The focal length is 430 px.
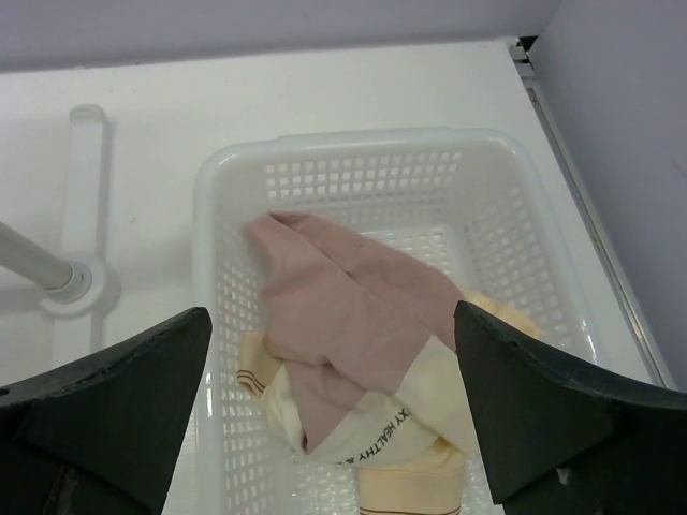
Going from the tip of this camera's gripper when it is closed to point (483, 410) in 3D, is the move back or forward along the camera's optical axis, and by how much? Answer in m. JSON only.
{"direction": "back", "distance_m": 0.031}

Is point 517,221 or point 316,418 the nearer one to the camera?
point 316,418

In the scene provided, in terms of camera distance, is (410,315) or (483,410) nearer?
(483,410)

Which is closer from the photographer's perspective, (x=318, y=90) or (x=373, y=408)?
(x=373, y=408)

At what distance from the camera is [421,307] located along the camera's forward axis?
33.9 cm

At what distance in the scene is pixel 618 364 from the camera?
0.389 metres

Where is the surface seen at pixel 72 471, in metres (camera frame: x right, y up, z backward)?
(-0.049, -0.038, -0.075)

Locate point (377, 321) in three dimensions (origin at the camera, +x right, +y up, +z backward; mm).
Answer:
(25, -48, -333)

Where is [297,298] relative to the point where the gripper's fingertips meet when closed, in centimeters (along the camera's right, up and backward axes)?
(-3.4, -1.2, -19.5)

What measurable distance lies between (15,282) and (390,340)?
326 millimetres

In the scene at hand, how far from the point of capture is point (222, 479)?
23.7 cm

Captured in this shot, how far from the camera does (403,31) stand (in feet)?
1.662

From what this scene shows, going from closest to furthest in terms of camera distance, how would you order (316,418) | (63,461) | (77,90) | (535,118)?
(63,461), (316,418), (77,90), (535,118)

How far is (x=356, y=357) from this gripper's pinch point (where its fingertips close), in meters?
0.166

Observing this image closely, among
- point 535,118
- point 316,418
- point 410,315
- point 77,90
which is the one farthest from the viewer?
point 535,118

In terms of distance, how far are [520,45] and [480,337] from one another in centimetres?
55.8

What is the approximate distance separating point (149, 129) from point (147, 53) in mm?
98

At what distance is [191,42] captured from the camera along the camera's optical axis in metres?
0.463

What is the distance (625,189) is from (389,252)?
274mm

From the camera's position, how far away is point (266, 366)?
0.317 meters

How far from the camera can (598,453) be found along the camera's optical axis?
0.210ft

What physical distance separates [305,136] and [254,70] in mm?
209

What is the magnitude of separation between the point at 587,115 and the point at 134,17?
498mm

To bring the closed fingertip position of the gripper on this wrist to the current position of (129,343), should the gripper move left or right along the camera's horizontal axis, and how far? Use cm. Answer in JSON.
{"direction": "left", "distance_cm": 4.9}

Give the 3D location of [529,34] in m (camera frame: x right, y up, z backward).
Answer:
(0.238, 0.292, -0.542)

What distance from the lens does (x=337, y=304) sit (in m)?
0.345

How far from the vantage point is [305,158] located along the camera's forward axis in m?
0.327
